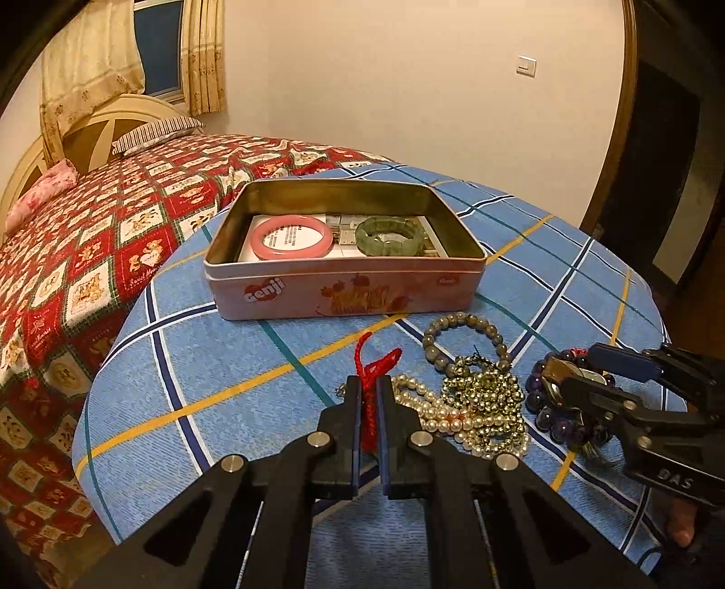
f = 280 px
- the surface at column 405, row 501 distance to camera: 10.6 centimetres
- the surface at column 379, row 377 z-depth: 11.8 centimetres
- the surface at column 307, row 207/the surface at column 244, row 94 farther from lens: The surface at column 244, row 94
- the surface at column 466, row 355 or the surface at column 295, row 121 in front: The surface at column 466, row 355
- depth at the surface at column 313, row 361: 16.4 centimetres
- the surface at column 244, row 94–the surface at column 405, row 501 distance: 257.5 centimetres
